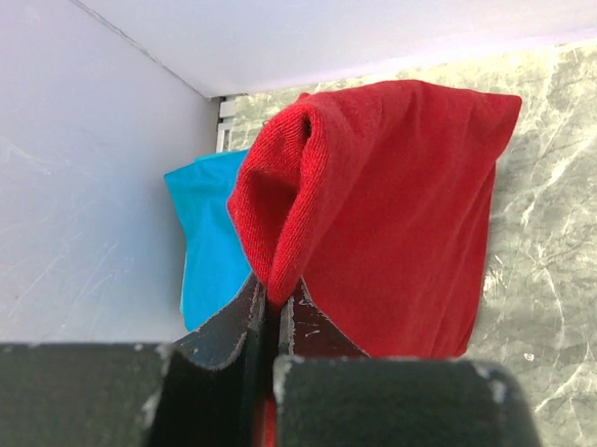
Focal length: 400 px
which one is more distant the spot at pixel [164, 230] or the spot at pixel [587, 259]
the spot at pixel [164, 230]

How far from the camera would you say the spot at pixel [289, 122] is?
~119 millimetres

Measured from the camera, is the spot at pixel [513, 75] farther than the spot at pixel [124, 180]?
no

When you look at this picture and think about how far things are from the camera, which would you say is nearer, the spot at pixel [312, 8] or the spot at pixel [74, 442]?
the spot at pixel [74, 442]

Estimate the real-world distance between the spot at pixel [74, 442] and the spot at pixel [513, 75].
~429 millimetres

